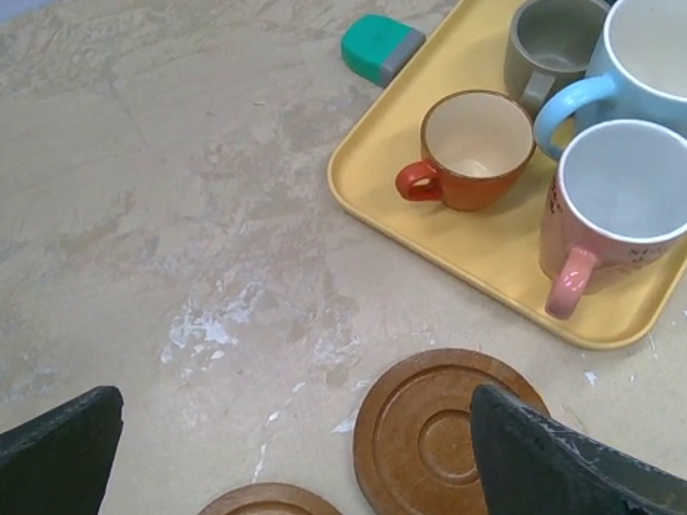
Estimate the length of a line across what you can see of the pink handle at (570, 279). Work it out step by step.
Actual size ≈ 3.4 cm
Endpoints: (553, 314), (585, 251)
Apparent size = √((585 - 553)² + (314 - 251)²) = 71 px
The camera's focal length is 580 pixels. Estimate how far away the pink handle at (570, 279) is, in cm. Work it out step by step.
Depth = focal length × actual size / apparent size = 580 × 3.4 / 71 = 27.8 cm
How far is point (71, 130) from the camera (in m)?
0.43
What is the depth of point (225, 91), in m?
0.43
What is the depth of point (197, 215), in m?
0.39
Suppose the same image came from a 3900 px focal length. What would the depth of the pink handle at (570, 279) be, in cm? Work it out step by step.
Depth = focal length × actual size / apparent size = 3900 × 3.4 / 71 = 186.8 cm
